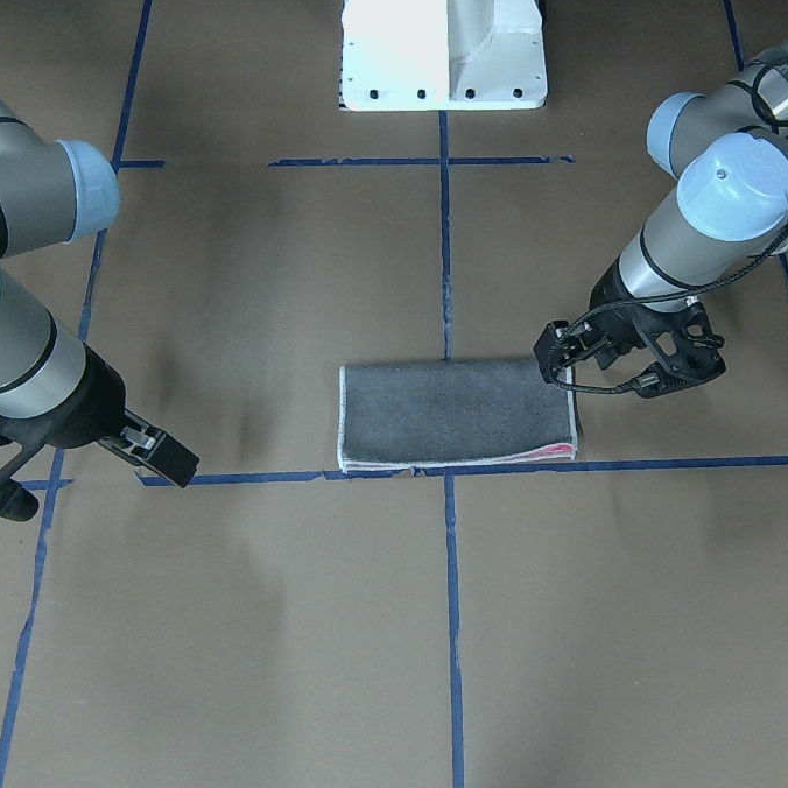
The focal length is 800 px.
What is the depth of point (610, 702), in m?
0.75
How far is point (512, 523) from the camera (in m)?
0.81
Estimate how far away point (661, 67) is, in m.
1.07
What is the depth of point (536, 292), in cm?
92.7
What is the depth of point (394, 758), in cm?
72.4
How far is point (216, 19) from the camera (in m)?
1.07
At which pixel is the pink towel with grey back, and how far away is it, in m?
(394, 415), 0.846 m
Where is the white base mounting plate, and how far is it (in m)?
(422, 28), 0.999 m
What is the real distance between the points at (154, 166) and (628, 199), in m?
0.58
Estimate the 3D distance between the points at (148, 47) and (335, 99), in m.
0.26
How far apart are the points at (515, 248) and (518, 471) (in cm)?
27.6
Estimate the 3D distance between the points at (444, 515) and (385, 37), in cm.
64.0
